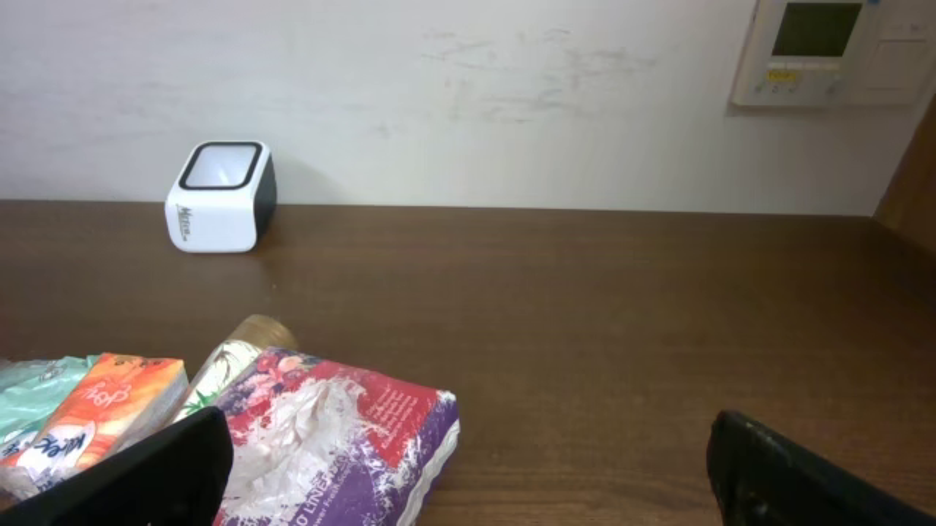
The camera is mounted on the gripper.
### How far to go forward till I'm level with the teal packet at x=40, y=380, in cm? Just the number.
15.2

### Please say whether the teal packet at x=40, y=380 lies to the right of the robot's hand. True or false?
false

